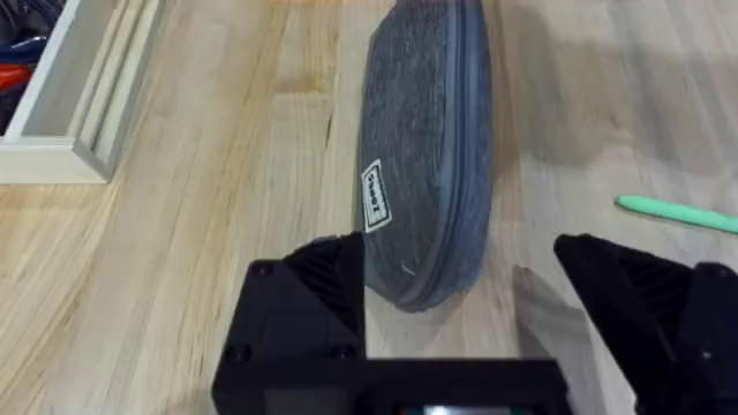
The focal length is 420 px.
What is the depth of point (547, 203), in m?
0.28
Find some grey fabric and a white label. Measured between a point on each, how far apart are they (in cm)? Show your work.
Grey fabric: pixel (427, 117), depth ≈ 20.0 cm
White label: pixel (377, 214), depth ≈ 22.8 cm
Offset across the image ≈ 5.2 cm
Depth offset = 22.8 - 20.0 = 2.8 cm
Straight-line distance = √(offset across the image² + depth offset²) = √(5.2² + 2.8²) = 5.9 cm
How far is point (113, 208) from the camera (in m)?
0.28
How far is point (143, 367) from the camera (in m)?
0.23
